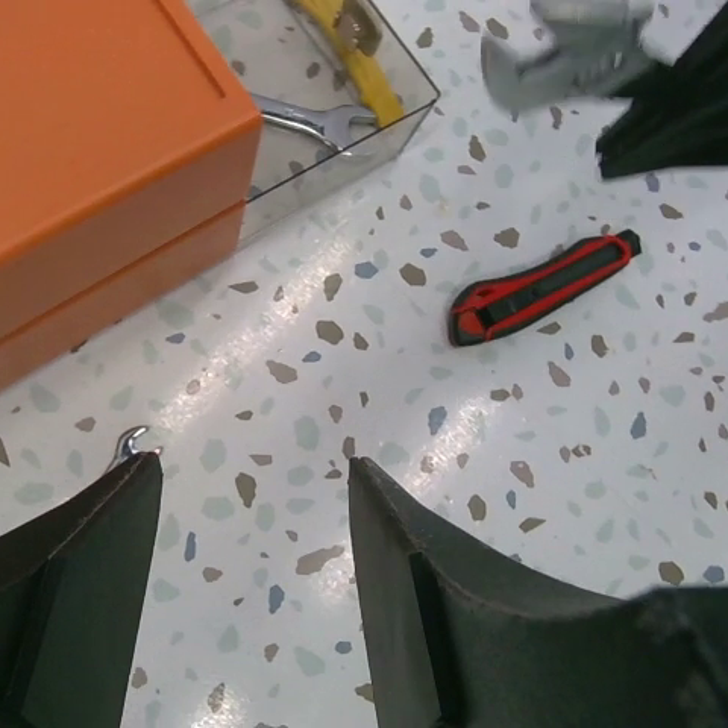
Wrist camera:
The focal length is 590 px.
### Left or right: which way does the orange box at <18, 167> travel to reach the silver wrench at <328, 128> in this shot?
Right

### The orange box at <18, 167> stays put; to reach it, must the silver wrench at <328, 128> move farther from the camera or closer to it?
Closer

